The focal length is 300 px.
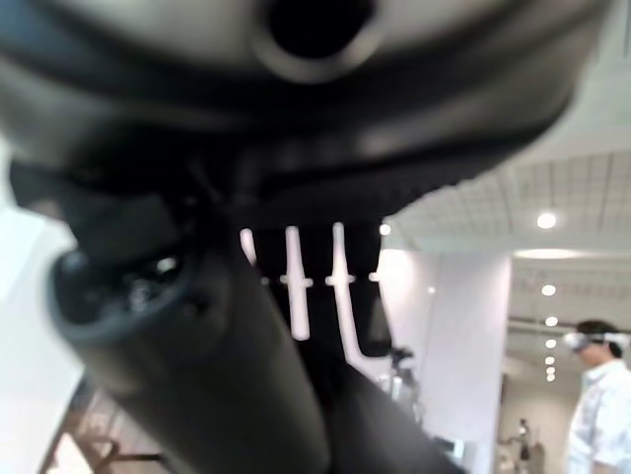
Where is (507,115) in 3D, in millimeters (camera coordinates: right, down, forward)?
(34, -23, 53)

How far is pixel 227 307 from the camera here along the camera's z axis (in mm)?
58

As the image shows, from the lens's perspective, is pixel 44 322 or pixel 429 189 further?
pixel 44 322

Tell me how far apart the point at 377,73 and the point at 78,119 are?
0.149 feet

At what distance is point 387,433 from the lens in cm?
8.5

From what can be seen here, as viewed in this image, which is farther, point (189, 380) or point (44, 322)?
point (44, 322)

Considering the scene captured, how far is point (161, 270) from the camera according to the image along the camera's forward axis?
0.187 feet

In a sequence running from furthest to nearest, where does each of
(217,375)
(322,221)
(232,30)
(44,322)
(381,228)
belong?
(44,322) → (381,228) → (322,221) → (217,375) → (232,30)

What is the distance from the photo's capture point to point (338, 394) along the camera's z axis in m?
0.090

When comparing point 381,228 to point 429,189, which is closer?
point 429,189

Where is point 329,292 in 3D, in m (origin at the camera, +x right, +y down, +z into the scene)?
(0.006, 0.019, 0.126)

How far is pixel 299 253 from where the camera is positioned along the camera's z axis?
0.407 feet

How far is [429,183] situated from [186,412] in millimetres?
69

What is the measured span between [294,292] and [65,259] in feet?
0.267

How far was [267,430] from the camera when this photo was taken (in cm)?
6.8

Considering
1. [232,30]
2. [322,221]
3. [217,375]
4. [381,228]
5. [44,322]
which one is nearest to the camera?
[232,30]

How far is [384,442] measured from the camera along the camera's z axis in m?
0.083

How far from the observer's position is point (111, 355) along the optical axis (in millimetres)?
53

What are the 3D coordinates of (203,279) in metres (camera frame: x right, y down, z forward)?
(-0.021, 0.006, 0.056)

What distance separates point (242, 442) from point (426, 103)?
77 mm

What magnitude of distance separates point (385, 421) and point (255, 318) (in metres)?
0.054

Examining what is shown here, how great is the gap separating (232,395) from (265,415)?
0.034ft

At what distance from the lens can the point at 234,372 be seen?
0.061 metres
